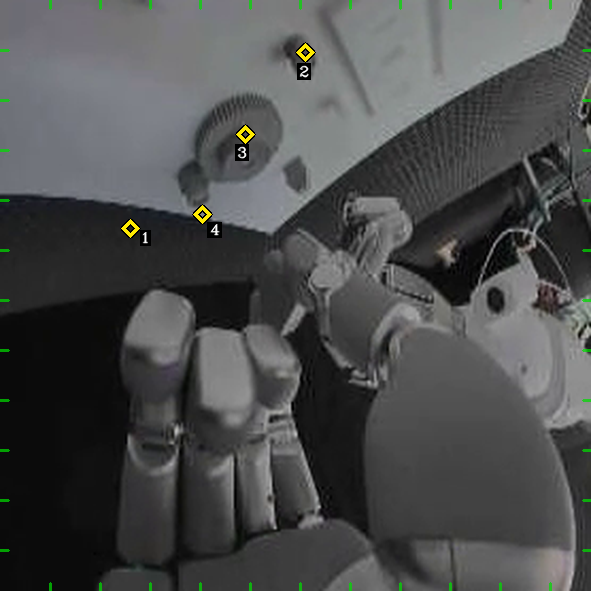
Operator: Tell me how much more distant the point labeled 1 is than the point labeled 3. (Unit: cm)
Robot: Roughly 4.5 cm
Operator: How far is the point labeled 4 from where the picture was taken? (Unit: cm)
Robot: Roughly 25.6 cm
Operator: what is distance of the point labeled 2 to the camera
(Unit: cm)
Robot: Roughly 14.4 cm
